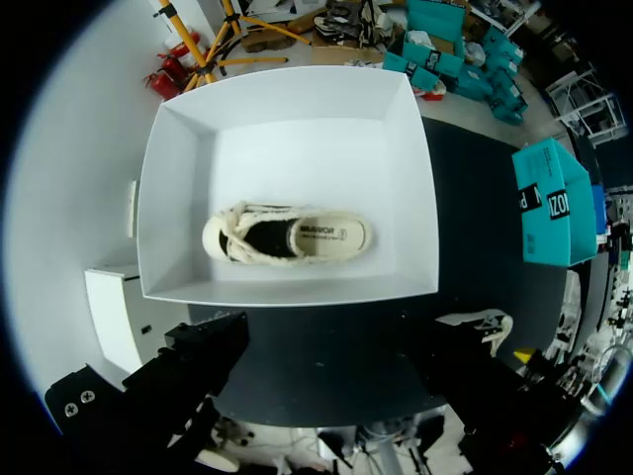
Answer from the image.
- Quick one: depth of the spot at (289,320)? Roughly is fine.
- around 0.34 meters
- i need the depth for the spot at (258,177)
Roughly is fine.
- around 0.34 meters
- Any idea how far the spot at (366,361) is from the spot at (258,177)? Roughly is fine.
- around 0.39 meters
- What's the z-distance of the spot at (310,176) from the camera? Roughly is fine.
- around 0.34 meters
